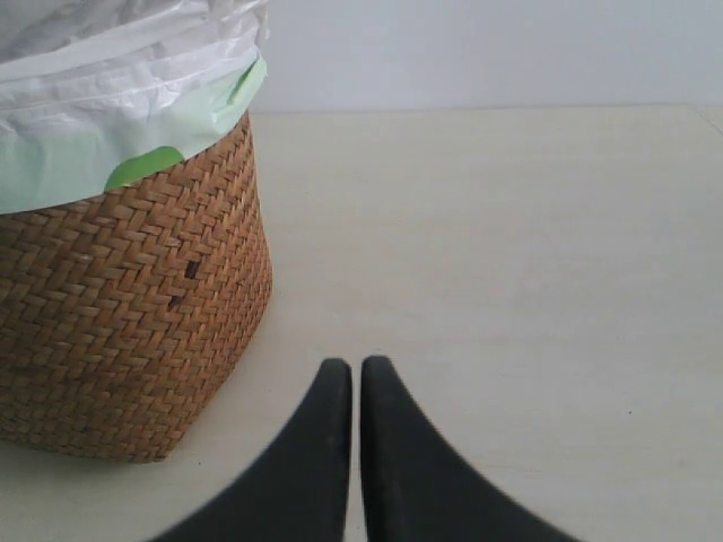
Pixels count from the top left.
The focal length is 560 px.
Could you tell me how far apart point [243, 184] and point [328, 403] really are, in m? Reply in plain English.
The distance separating point [243, 184] and point [328, 403] is roughly 0.228 m.
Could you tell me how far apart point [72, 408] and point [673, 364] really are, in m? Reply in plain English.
The distance separating point [72, 408] and point [673, 364] is roughly 0.335 m.
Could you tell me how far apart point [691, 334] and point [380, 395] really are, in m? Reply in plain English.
The distance separating point [691, 334] and point [380, 395] is roughly 0.337 m.
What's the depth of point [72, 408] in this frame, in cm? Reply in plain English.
Along the camera's viewing axis, point [72, 408] is 26.4 cm out.
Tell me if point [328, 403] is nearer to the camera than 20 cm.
Yes.
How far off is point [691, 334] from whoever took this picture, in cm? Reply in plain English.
In this image, the depth of point [691, 334] is roughly 36.1 cm.
